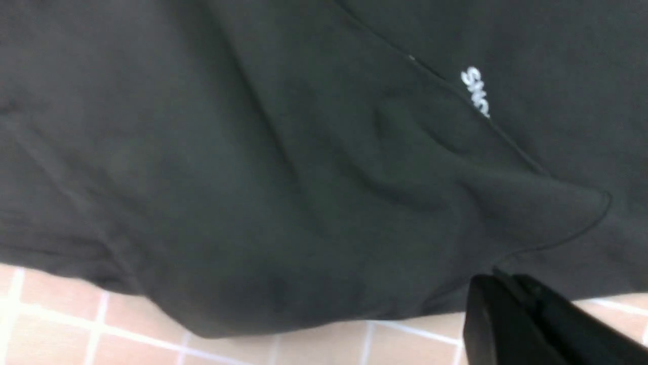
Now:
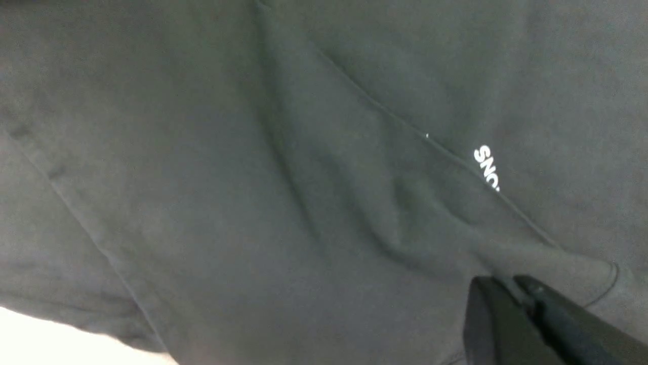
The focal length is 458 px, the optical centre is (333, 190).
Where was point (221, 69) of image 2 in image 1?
out of view
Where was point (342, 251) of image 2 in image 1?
[323, 186]
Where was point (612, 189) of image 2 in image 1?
[608, 113]
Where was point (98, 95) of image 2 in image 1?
[47, 19]
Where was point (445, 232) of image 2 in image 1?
[431, 163]
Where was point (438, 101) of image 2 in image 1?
[424, 19]
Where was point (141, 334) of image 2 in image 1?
[114, 276]
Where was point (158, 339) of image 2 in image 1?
[133, 281]
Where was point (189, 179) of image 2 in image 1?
[153, 112]
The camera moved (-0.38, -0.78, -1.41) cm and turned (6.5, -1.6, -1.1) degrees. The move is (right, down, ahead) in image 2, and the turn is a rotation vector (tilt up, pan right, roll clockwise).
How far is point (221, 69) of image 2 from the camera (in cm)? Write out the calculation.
Match in image 1: out of view, so can't triangulate
Depth by eye: about 23.1 cm
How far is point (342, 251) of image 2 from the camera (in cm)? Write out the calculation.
Match in image 1: (323, 186)
Lens distortion: small
With the camera's turn undone = (323, 186) rotated by (-6.5, 1.6, 1.1) degrees = (335, 238)
Disparity in y = 238 - 251 = -13 px
Pixels from centre = 238 - 190 = 48 px
Depth = (focal length * move down - pixels from centre * move ahead) / disparity = (458 * (-0.78) - 48 * (-1.41)) / (-13) = (-357.24 - (-67.68)) / (-13) = -289.56 / (-13) = 22.3 cm
